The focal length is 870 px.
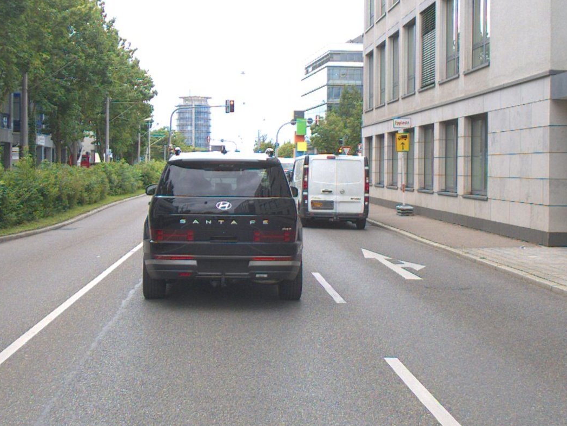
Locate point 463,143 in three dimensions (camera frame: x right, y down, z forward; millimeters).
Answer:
(4843, -1783, 23767)

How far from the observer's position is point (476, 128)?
23.6 metres

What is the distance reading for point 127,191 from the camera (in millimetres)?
48039

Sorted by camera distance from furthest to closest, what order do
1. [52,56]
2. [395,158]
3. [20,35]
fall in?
1. [52,56]
2. [20,35]
3. [395,158]

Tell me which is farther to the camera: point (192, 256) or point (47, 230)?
point (47, 230)

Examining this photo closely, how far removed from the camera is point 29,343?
306 inches

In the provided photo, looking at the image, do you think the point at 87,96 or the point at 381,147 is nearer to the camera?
the point at 381,147

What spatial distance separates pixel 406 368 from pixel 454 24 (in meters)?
20.5

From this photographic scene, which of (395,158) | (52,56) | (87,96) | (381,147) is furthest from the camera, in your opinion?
(87,96)

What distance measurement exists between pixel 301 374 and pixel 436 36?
21.3 meters

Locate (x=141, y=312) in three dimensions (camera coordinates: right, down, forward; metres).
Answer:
(-1.55, 1.03, 9.53)

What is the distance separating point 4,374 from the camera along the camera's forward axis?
6661mm

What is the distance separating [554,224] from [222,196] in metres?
10.0

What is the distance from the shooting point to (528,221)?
62.0 feet

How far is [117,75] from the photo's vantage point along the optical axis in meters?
68.4

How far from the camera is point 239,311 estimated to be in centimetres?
967

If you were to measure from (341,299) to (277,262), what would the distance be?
1.68 meters

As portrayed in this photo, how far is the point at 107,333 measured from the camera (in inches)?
326

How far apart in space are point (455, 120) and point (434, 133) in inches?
66.7

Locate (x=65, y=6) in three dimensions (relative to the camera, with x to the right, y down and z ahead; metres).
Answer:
(-12.43, -11.18, 48.74)

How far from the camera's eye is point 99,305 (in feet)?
32.4

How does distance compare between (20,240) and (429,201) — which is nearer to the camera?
(20,240)

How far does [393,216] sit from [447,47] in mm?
5449
